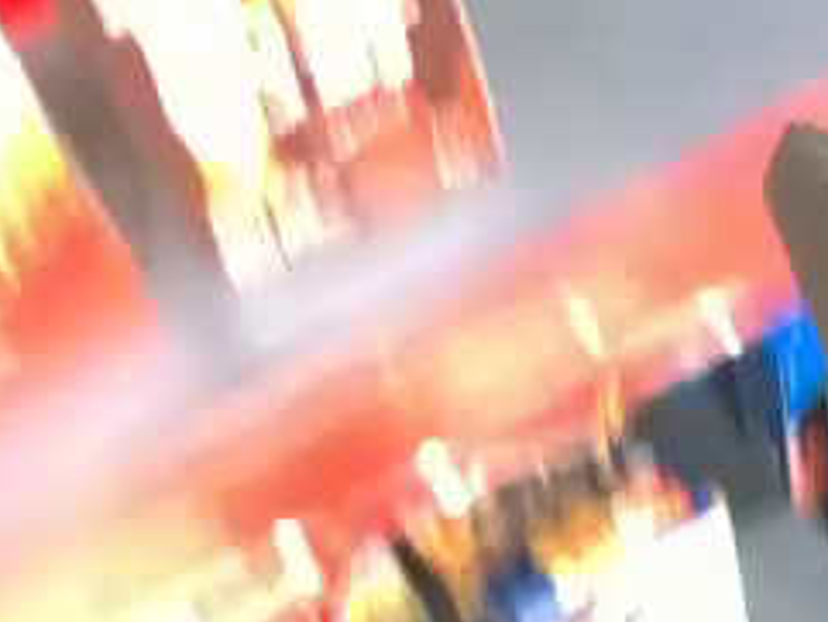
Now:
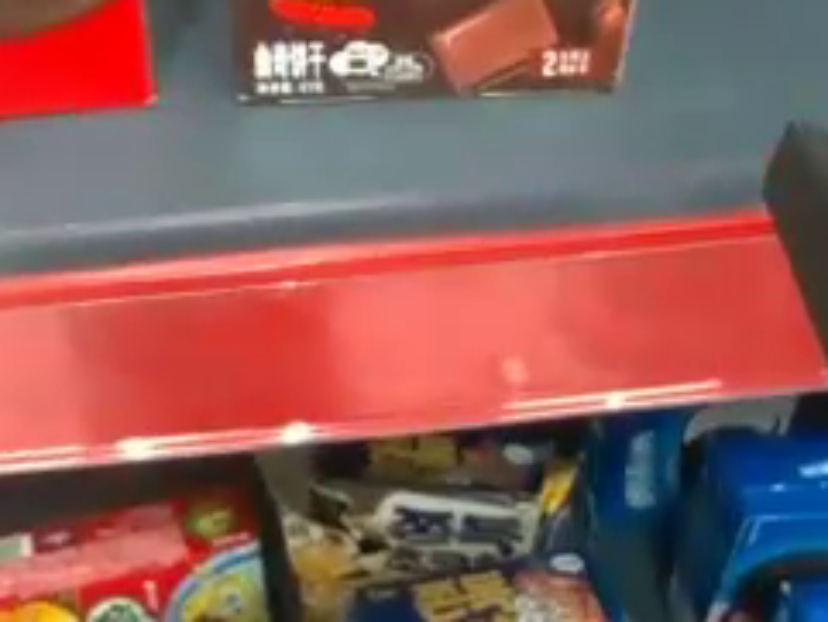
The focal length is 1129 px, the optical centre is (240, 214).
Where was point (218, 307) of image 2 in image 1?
[278, 476]
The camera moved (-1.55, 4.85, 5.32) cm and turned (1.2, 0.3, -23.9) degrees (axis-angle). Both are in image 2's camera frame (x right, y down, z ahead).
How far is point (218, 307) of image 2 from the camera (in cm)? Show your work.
Same point in image 1: (278, 476)
Lens distortion: small
Without the rotation = (278, 476) rotated by (-1.2, -0.3, 23.9) degrees = (158, 492)
Parallax in y = 492 - 307 = 185 px
Pixels from centre = 492 - 214 = 278 px
Depth = (focal length * move down - pixels from centre * move ahead) / parallax = (1129 * 4.85 - 278 * 5.32) / 185 = (5475.65 - 1478.96) / 185 = 3996.69 / 185 = 21.6 cm
